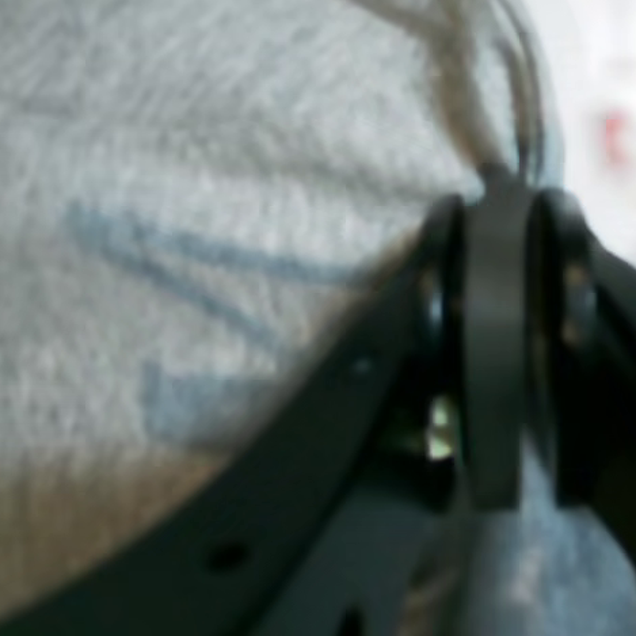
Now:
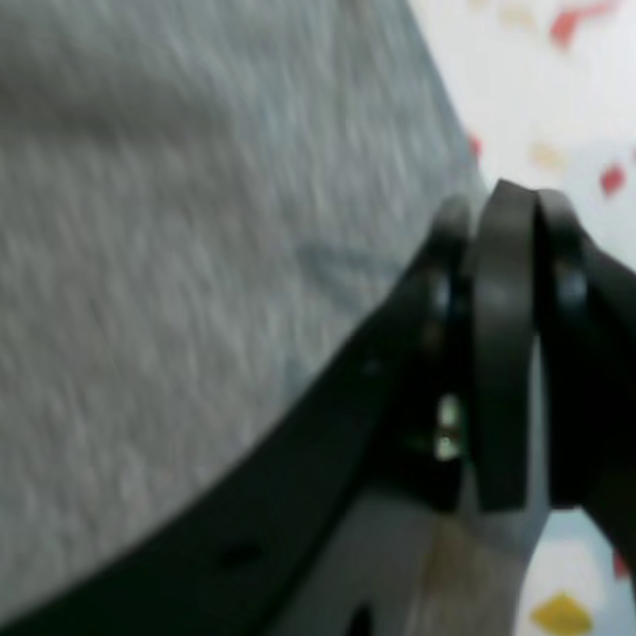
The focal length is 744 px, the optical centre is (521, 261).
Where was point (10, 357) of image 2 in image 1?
hidden
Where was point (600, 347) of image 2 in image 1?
on the gripper
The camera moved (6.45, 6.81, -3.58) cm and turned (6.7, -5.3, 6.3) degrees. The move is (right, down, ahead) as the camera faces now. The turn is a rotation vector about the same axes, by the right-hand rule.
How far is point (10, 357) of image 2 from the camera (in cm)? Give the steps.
In image 1: hidden, so can't triangulate
Depth by eye ≈ 17.1 cm
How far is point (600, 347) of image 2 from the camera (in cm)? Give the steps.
In image 1: it moves with the camera, so can't triangulate
Depth by eye ≈ 8.8 cm
